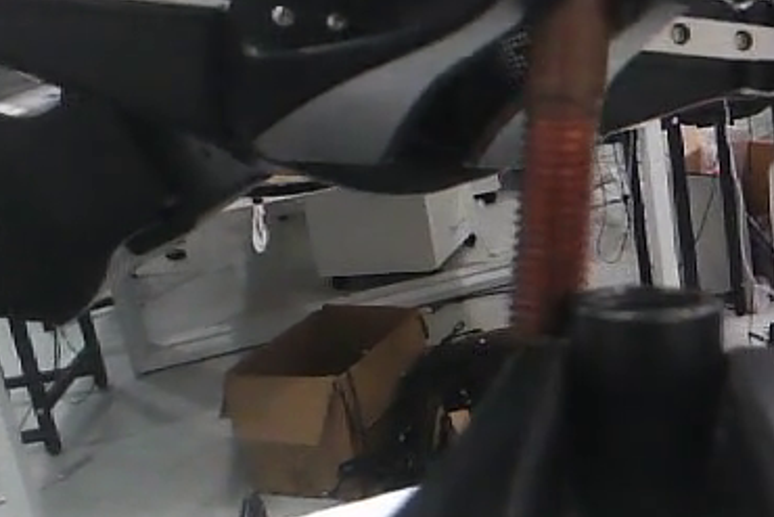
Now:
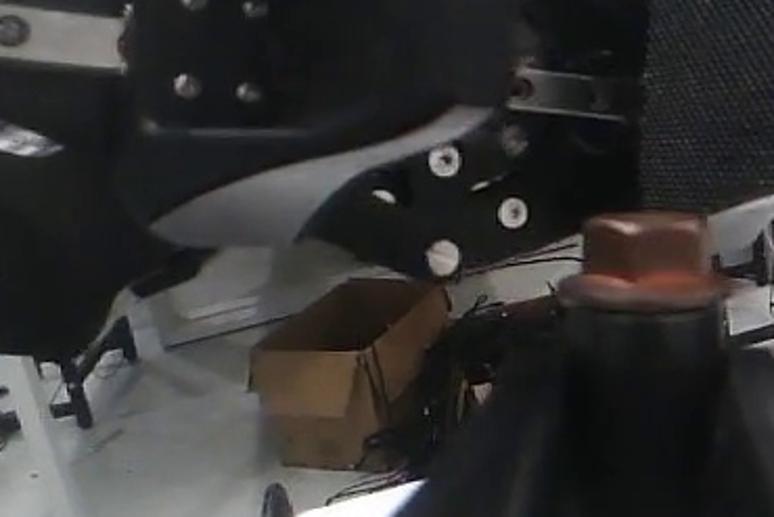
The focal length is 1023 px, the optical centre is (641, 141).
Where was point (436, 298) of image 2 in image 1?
[413, 325]
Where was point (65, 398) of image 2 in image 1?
[34, 424]
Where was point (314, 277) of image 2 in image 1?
[290, 303]
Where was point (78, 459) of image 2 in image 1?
[47, 485]
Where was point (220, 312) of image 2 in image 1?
[194, 340]
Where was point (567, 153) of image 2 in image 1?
moved
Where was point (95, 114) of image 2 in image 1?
moved
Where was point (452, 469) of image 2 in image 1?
on the gripper
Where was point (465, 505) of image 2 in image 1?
on the gripper
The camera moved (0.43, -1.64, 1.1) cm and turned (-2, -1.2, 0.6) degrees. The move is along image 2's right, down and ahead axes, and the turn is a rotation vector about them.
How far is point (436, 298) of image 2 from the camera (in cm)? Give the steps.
In image 1: (413, 325)
Lens distortion: small
Without the rotation = (413, 325) rotated by (2, 1.2, -0.6) degrees = (438, 290)
Disparity in y = 290 - 298 = -8 px, too small to triangulate
Depth by eye ~ 228.3 cm
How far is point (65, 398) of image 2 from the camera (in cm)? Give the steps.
In image 1: (34, 424)
Lens distortion: small
Without the rotation = (34, 424) rotated by (2, 1.2, -0.6) degrees = (71, 389)
Disparity in y = 389 - 398 = -9 px, too small to triangulate
Depth by eye ~ 246.7 cm
